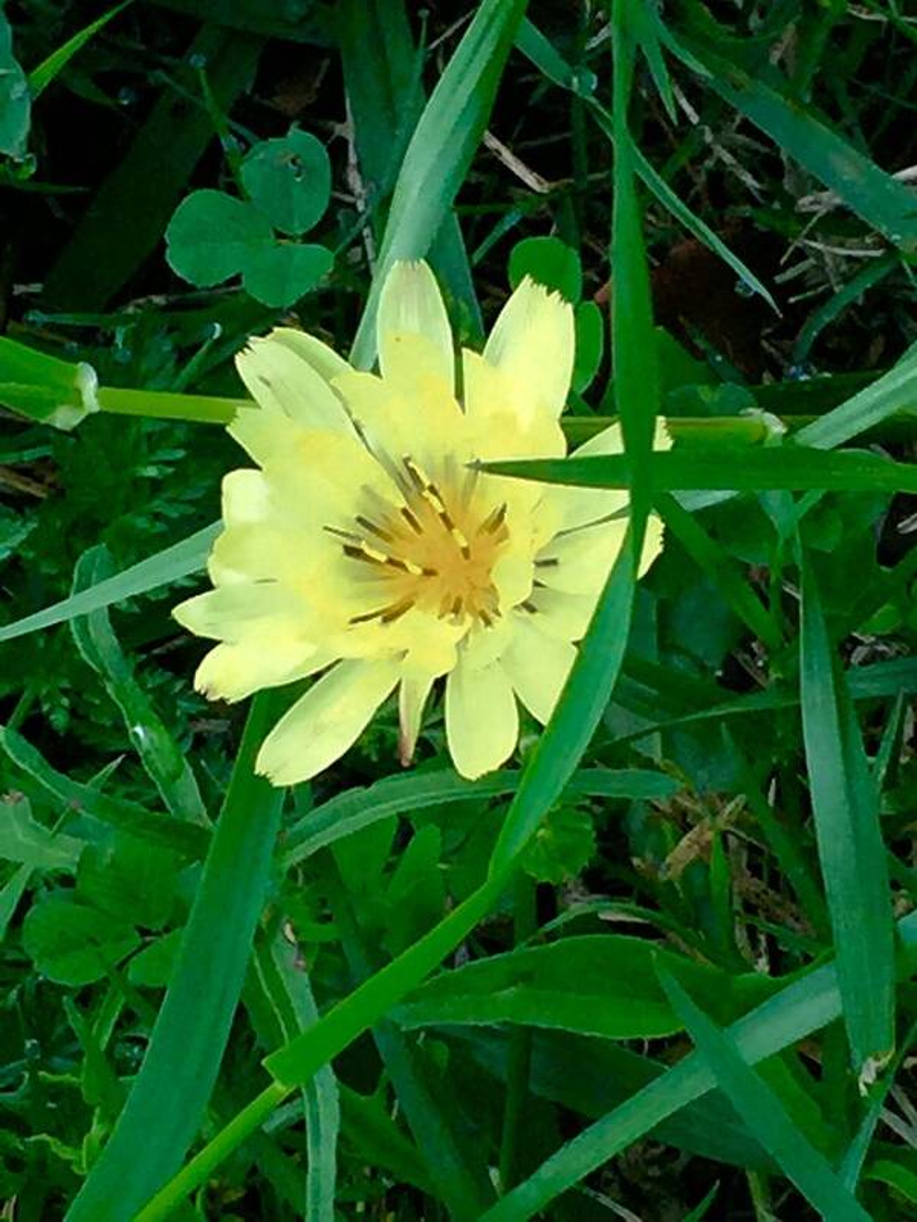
Prompt: The green grass blade at pixel (845, 842) is how far from the camera?
Response: 20.5 cm.

Prompt: What's the distance from my viewpoint to the point at (541, 628)?
Response: 19.6 cm.

Prompt: camera to the flower center distance pls
Response: 19.9 cm.

Prompt: Does the point at (506, 442) fall at a range of less than 26 cm from the camera?
Response: Yes.

